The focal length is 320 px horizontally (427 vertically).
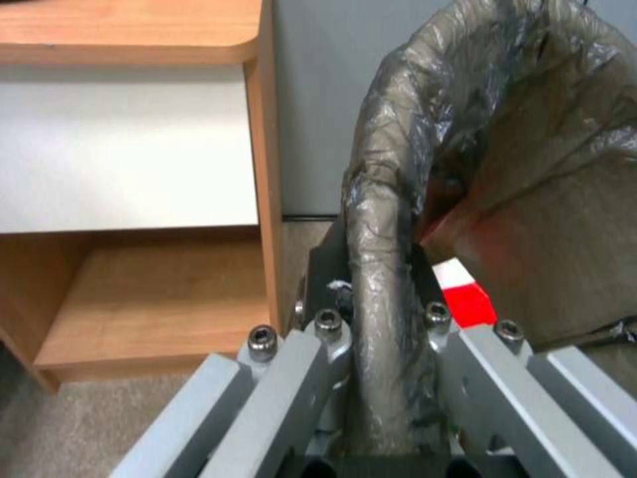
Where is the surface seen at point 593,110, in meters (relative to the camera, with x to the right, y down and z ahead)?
(0.135, -0.050, 0.160)

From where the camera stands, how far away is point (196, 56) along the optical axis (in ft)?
0.823

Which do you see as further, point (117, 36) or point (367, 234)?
point (117, 36)

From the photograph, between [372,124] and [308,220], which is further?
[308,220]

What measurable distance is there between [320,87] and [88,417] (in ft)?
1.835

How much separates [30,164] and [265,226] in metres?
0.222

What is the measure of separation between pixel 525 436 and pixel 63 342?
623 mm

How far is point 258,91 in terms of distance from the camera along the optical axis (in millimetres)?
283

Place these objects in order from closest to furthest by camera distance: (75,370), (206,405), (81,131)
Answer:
(206,405)
(81,131)
(75,370)

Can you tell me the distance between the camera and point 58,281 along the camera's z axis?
1.758ft

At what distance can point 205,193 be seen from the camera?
1.093 feet

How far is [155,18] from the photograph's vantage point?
29.0 cm

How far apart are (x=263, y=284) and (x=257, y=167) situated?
28.3 cm

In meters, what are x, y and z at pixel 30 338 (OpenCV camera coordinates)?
(-0.425, 0.104, 0.480)

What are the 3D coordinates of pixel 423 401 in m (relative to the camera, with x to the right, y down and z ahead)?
(0.030, 0.034, 0.093)

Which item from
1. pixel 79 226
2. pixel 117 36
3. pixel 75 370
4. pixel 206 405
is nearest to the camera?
pixel 206 405

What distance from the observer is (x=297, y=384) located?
0.079 m

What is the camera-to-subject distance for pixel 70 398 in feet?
1.703

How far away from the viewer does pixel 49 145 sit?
11.39 inches

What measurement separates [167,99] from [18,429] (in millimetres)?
491

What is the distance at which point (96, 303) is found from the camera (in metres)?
0.544

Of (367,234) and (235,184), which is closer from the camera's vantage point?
(367,234)

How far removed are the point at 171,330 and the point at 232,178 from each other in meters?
0.292
